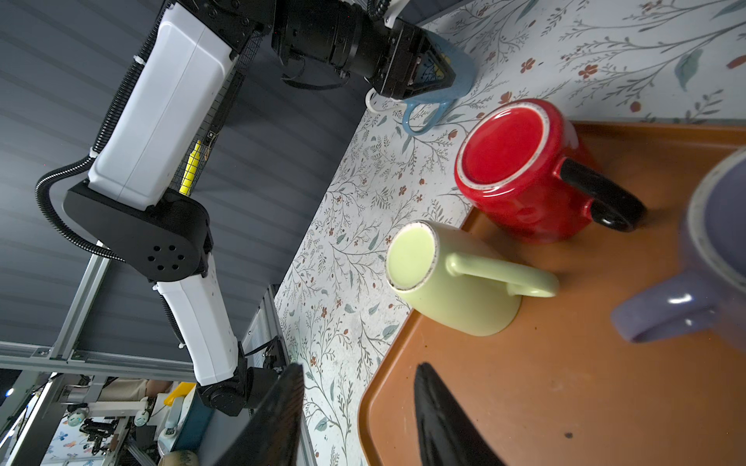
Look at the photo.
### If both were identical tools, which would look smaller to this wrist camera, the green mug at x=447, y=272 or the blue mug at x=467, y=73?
the blue mug

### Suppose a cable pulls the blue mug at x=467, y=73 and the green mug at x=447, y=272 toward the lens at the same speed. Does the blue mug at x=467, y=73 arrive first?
no

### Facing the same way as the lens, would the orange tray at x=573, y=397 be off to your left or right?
right

